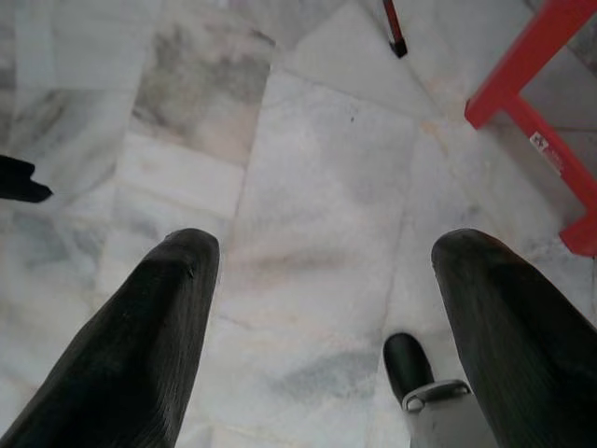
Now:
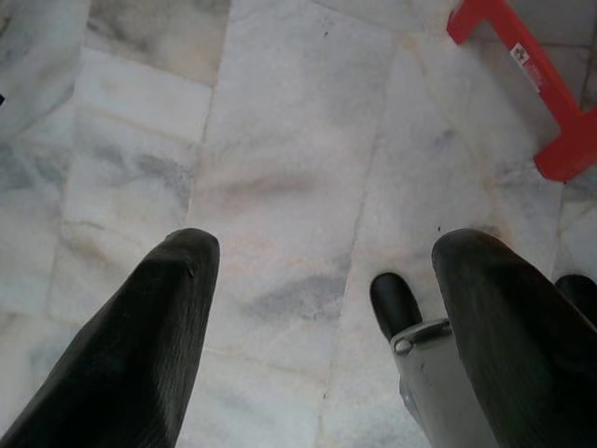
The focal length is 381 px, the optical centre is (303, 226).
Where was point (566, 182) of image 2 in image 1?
[595, 257]
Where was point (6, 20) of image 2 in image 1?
[60, 109]
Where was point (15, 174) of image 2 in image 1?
[54, 247]
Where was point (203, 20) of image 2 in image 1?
[238, 107]
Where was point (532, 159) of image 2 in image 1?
[557, 234]
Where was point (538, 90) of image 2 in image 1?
[560, 173]
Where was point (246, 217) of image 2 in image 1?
[277, 291]
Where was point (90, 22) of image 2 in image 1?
[135, 110]
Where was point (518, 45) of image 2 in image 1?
[536, 133]
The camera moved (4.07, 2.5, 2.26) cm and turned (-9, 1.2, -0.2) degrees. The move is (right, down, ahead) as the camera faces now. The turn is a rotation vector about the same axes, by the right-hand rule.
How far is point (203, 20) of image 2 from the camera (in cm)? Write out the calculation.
Same point in image 1: (238, 107)
Lens distortion: small
Without the rotation = (238, 107) rotated by (9, -1.2, 0.2) degrees = (226, 36)
Disparity in x = 226 − 203 = 23 px
Pixels from centre = 226 − 303 = -77 px
Depth = (focal length × move right − pixels from centre × move ahead) ÷ disparity = (381 × 4.07 − (-77) × 2.26) ÷ 23 = (1550.67 − (-174.02)) ÷ 23 = 1724.69 ÷ 23 = 75.0 cm
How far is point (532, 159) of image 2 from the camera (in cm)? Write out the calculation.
Same point in image 1: (557, 234)
Lens distortion: small
Without the rotation = (557, 234) rotated by (9, -1.2, 0.2) degrees = (548, 175)
Disparity in x = 548 − 532 = 16 px
Pixels from centre = 548 − 303 = 245 px
Depth = (focal length × move right − pixels from centre × move ahead) ÷ disparity = (381 × 4.07 − 245 × 2.26) ÷ 16 = (1550.67 − 553.7) ÷ 16 = 996.97 ÷ 16 = 62.3 cm
